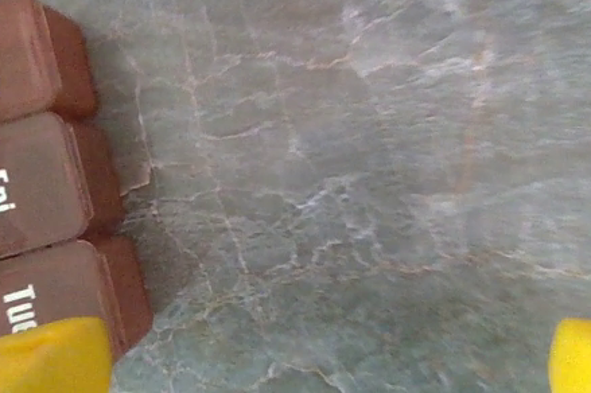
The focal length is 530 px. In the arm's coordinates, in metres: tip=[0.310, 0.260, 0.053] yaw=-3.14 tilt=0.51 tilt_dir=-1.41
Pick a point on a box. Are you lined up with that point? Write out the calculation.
Box: pixel (8, 193)
Spot straight below the gripper: (344, 295)
Error right in the image ≈ -0.071 m
Error up in the image ≈ 0.026 m
Image right, in the arm's axes = (cos(yaw), sin(yaw)) = (cos(-3.14), sin(-3.14)) = (-1.000, -0.002)
Image up, in the arm's axes = (-sin(yaw), cos(yaw)) = (0.002, -1.000)
Move = error right × image right + error up × image up = -0.071 × (-1.000, -0.002) + 0.026 × (0.002, -1.000) = (0.071, -0.026) m
Goal = tip + move = (0.310, 0.260) + (0.071, -0.026) = (0.381, 0.234) m
Distance to move = √(0.071² + (-0.026)²) = 0.076 m
Lined up (within 0.02 m)? 0.076 ≥ 0.02, so no
